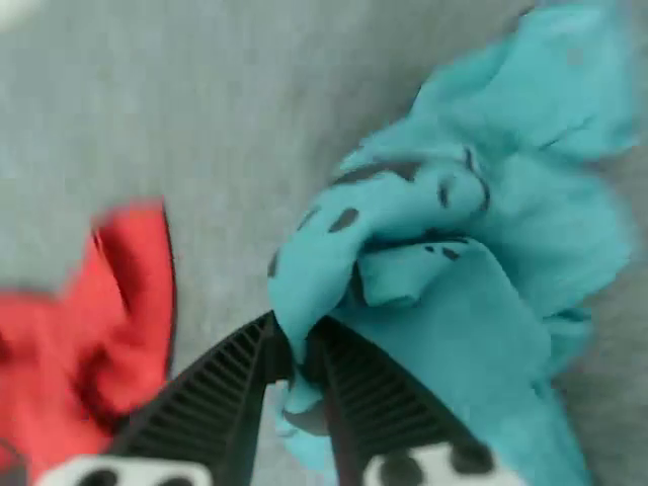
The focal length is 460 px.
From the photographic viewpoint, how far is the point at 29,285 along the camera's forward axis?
29.9 cm

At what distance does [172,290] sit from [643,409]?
262 millimetres

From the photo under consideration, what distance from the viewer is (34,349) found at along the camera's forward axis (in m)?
0.283

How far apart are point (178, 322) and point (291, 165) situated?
11.6 cm

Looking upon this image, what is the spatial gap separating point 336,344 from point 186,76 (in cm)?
22.8

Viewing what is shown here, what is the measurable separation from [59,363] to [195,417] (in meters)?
0.201

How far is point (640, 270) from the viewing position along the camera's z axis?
22.9 cm

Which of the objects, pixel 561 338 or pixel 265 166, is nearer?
pixel 561 338

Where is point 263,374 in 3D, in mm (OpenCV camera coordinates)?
(-15, 33, 115)

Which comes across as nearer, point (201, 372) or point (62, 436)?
point (201, 372)

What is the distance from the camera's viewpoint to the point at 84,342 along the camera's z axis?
264 mm

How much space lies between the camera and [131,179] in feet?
0.943

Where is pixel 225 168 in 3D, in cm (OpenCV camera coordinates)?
(-5.8, -4.5, 27.6)

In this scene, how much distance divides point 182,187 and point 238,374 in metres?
0.199

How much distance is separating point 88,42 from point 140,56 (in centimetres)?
4.0

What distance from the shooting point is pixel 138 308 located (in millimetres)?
267

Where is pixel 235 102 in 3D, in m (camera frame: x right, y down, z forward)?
(-0.052, -0.085, 0.276)

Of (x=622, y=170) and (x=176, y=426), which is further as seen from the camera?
(x=622, y=170)

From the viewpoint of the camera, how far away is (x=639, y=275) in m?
0.229

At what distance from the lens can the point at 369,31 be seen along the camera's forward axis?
261mm

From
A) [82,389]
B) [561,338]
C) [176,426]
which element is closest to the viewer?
[176,426]

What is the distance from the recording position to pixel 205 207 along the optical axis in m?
0.277

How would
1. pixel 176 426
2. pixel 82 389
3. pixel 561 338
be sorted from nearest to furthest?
pixel 176 426 < pixel 561 338 < pixel 82 389
